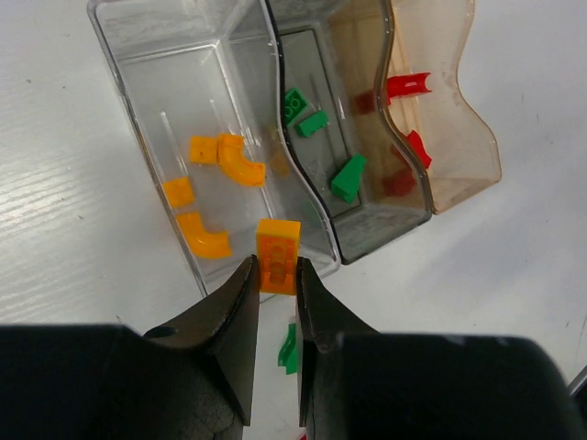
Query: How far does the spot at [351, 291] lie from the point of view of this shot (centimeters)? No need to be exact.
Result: 30 centimeters
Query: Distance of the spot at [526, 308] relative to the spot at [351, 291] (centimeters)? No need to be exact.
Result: 26 centimeters
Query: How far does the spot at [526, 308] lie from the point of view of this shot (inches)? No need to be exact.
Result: 17 inches
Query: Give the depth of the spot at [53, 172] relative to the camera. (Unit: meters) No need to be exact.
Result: 0.20 meters
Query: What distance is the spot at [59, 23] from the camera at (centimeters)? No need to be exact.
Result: 19 centimeters
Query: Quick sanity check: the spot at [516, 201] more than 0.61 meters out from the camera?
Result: no
